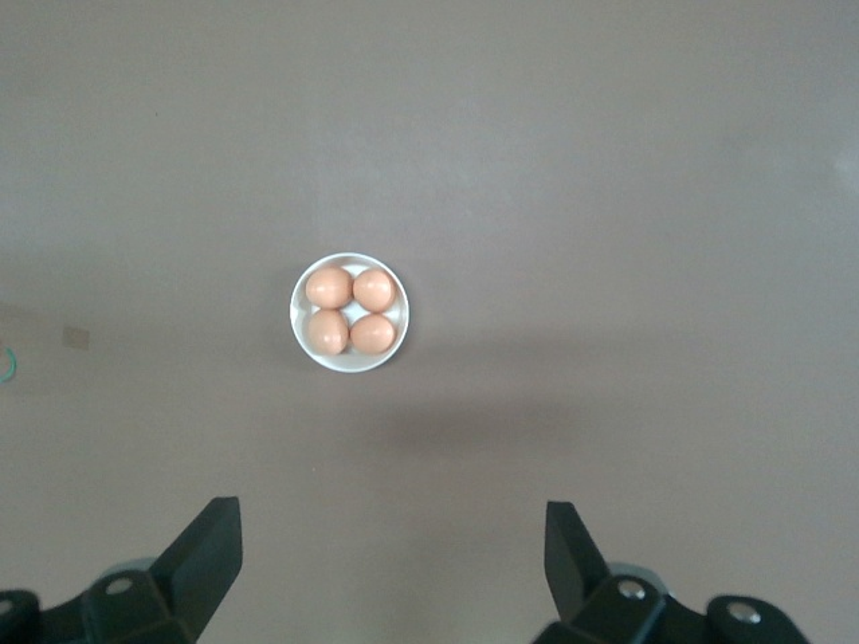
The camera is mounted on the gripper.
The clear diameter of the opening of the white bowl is 11.2 cm.
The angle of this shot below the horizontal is 82 deg.
